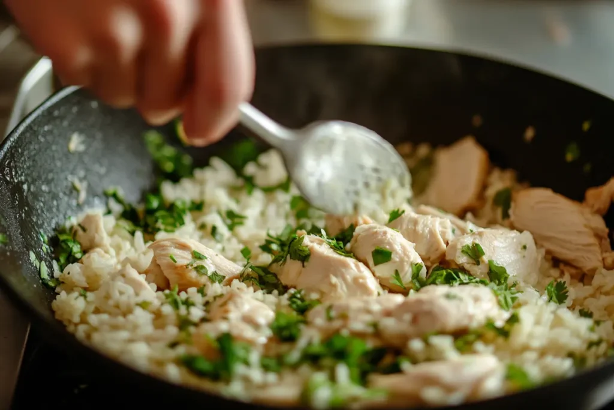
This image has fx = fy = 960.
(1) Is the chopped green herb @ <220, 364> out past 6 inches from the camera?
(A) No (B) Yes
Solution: (B) Yes
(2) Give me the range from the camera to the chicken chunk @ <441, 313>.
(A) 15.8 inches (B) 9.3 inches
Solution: (A) 15.8 inches
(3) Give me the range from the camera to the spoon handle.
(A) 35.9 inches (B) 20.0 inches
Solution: (B) 20.0 inches
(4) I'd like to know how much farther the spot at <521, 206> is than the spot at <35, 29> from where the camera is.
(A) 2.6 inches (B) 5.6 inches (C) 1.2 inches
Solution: (B) 5.6 inches
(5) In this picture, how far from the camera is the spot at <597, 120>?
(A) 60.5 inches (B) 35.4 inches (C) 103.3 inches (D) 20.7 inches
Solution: (D) 20.7 inches
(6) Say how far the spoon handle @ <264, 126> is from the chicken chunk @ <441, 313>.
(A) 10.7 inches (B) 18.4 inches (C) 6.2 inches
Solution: (C) 6.2 inches
